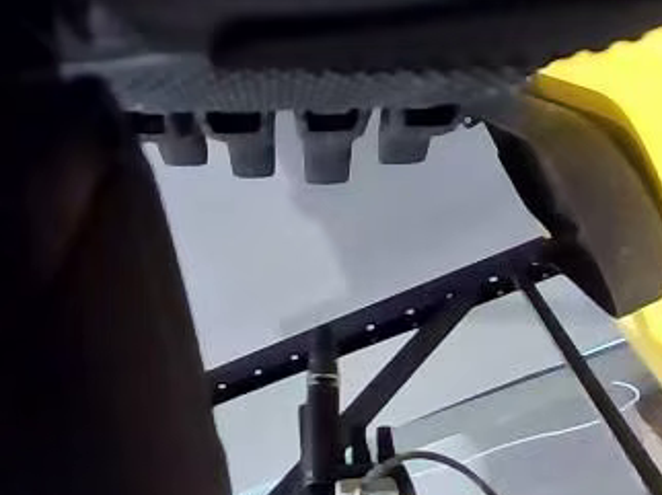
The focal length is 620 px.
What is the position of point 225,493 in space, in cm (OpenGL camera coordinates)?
(-1.3, -3.0, -7.4)

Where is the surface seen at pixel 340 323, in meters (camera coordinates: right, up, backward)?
(0.010, -0.092, -0.752)

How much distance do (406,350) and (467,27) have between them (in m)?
0.65

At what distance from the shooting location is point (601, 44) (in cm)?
6.6

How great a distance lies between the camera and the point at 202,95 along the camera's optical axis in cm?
7.4

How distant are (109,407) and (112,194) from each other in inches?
0.78

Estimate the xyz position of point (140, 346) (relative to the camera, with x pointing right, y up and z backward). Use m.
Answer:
(-0.018, -0.010, -0.059)

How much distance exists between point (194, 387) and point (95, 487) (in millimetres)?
18

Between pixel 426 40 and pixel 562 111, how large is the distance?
308 mm

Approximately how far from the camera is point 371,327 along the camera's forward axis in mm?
758

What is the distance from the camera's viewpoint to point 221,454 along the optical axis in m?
0.07

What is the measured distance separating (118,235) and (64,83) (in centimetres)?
1.5

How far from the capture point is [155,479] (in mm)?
60

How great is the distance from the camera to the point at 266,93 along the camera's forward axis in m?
0.07

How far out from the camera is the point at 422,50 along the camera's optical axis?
0.06m

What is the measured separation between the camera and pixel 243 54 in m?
0.06

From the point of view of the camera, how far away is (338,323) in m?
0.75
